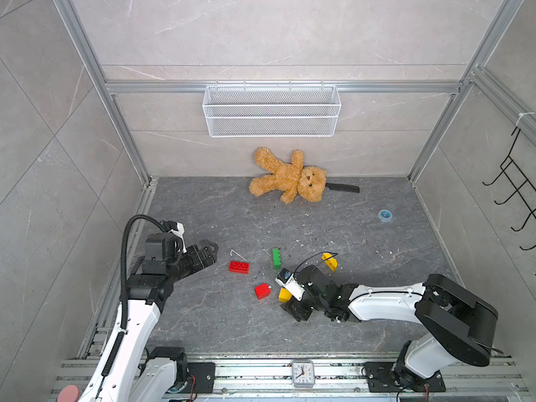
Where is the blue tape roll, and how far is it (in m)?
(385, 215), 1.103 m
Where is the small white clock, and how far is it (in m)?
(303, 372), 0.747 m
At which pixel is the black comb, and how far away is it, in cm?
(345, 188), 119.6 cm
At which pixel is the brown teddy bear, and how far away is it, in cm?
(293, 178), 113.4 cm
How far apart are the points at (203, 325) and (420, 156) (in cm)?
106.1
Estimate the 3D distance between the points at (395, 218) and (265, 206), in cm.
51.4
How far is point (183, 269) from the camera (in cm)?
65.9
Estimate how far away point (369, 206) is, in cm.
114.1
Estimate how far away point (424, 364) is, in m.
0.60
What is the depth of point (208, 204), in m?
1.15
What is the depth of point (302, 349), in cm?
79.9
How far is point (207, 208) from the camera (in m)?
1.13
